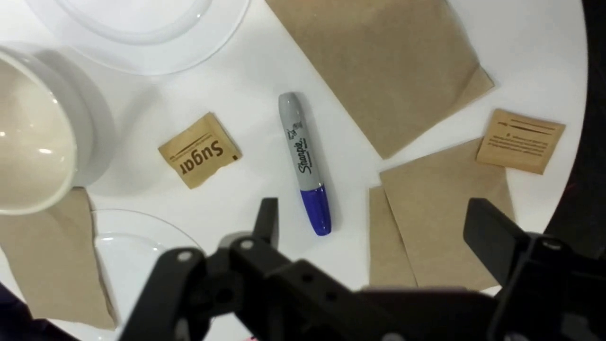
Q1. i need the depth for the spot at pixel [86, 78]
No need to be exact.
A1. 293 millimetres

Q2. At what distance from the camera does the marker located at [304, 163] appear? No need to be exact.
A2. 304 millimetres

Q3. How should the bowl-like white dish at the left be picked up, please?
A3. Gently by its rim, keeping it level.

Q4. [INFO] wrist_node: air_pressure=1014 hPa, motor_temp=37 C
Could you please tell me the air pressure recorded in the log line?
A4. 1014 hPa

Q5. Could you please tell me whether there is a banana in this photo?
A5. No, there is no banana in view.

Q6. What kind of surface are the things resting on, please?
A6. A white tabletop with a curved edge.

